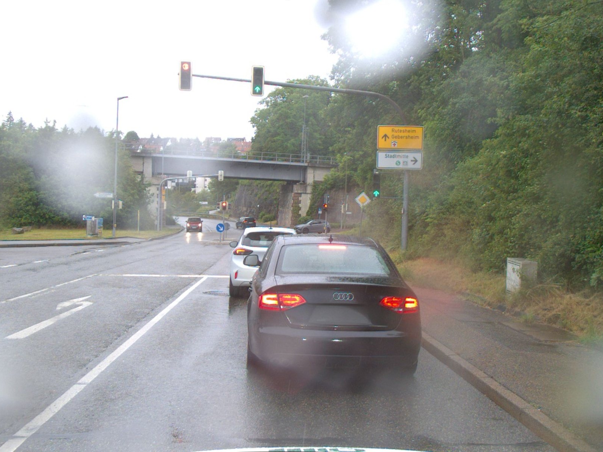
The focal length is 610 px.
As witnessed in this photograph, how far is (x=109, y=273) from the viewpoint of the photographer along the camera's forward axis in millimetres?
18038

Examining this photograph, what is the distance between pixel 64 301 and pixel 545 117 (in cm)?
962

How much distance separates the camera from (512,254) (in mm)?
13112

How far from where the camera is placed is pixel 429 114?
2528 cm

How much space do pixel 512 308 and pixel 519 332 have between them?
2.43 m

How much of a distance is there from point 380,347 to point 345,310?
1.45ft

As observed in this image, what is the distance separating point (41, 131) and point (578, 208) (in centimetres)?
6222

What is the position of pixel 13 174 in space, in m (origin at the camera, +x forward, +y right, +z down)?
(59.77, -28.70, -4.83)

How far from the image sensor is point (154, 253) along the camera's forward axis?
29917 millimetres

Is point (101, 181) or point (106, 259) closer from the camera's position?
point (106, 259)

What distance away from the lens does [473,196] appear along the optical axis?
1723 cm

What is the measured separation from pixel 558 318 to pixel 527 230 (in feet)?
9.89

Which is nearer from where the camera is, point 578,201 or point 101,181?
point 578,201

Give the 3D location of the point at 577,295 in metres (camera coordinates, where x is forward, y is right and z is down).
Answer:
(10.58, 4.74, 1.13)

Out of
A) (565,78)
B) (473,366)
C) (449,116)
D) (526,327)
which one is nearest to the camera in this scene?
(473,366)

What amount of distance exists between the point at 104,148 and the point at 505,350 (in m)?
61.7

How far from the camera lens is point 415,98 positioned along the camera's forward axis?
1300 inches

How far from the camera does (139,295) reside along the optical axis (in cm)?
1272

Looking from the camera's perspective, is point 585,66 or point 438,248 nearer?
point 585,66

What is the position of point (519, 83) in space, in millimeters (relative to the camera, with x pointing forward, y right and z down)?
(13420, 4772, -2979)

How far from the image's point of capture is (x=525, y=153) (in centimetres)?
1308

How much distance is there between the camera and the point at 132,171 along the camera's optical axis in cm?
6776

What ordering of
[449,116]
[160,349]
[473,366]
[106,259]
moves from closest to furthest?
1. [473,366]
2. [160,349]
3. [449,116]
4. [106,259]
